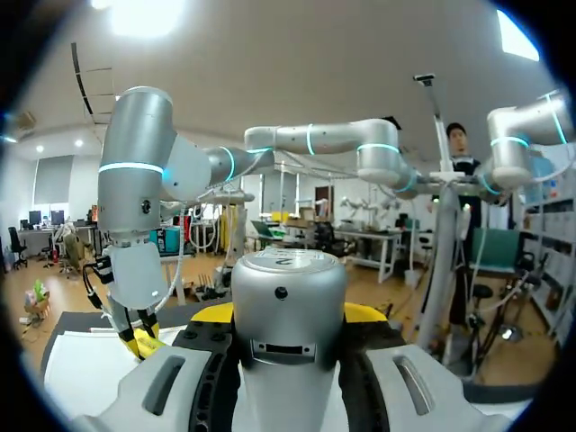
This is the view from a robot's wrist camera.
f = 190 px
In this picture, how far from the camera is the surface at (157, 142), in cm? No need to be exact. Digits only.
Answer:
18
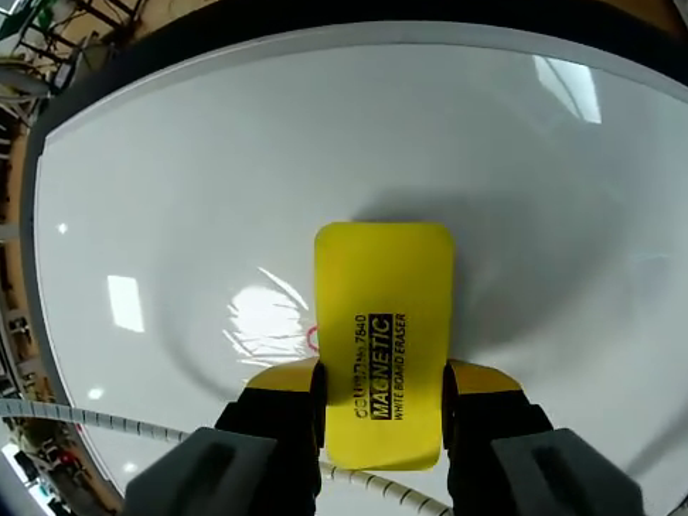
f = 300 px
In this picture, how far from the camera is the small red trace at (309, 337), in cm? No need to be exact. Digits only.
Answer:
14
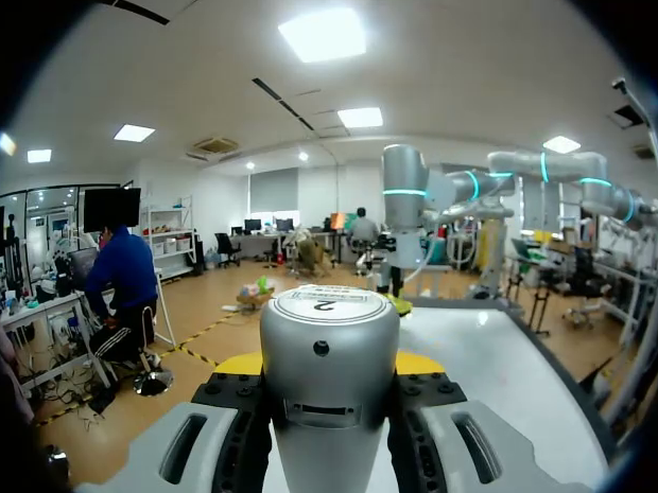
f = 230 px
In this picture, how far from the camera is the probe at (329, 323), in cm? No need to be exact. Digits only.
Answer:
6
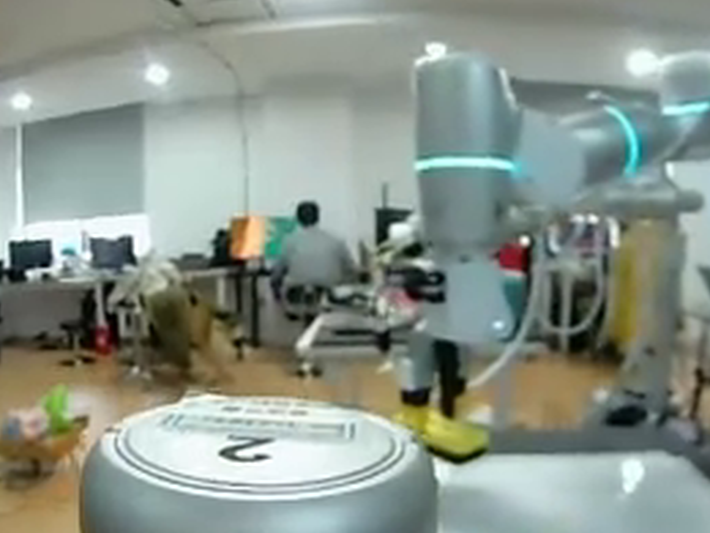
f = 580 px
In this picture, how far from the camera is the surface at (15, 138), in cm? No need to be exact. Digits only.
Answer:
533
